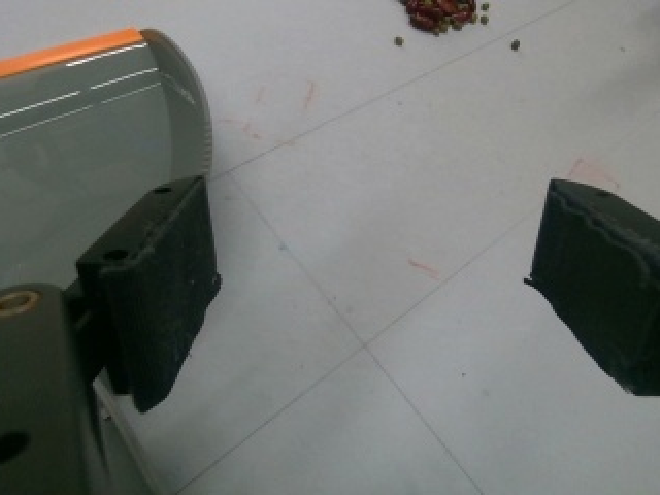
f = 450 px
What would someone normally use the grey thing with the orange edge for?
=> It looks like a dustpan, which is used to collect swept-up debris.
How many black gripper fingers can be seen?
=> There are two black gripper fingers.
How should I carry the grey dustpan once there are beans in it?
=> Keep it level and steady.
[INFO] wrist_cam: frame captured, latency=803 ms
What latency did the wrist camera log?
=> 803 ms
how far is the dustpan located at (36,163) from the surface at (130,112) in real life
=> Estimated: 1.7in.
